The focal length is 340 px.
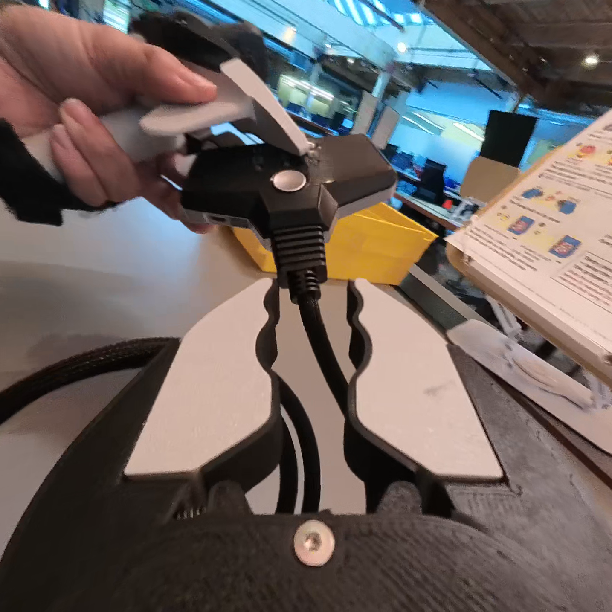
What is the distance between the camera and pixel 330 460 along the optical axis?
22.7 centimetres

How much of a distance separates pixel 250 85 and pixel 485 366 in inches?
16.55

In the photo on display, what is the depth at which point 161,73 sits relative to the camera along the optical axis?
153 millimetres

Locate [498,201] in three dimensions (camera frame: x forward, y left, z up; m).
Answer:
(0.478, -0.274, 0.149)

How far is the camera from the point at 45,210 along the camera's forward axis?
7.51 inches

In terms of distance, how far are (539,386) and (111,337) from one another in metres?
0.484

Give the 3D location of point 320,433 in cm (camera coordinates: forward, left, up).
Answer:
(24.2, -1.1, -9.0)

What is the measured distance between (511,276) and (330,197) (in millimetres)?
339

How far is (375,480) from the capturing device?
7.4 cm

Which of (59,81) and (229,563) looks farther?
(59,81)

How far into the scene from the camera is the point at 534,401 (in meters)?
0.406

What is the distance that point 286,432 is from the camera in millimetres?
138

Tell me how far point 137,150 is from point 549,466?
0.703 feet

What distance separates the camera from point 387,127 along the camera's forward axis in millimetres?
3026

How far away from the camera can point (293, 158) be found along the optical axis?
158 millimetres

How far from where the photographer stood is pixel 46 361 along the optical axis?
21.2 cm

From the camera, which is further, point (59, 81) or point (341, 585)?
point (59, 81)

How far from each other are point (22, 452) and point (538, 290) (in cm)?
44.7

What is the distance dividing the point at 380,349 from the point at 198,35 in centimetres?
16.8

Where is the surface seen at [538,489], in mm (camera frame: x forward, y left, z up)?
(60, -41, -32)
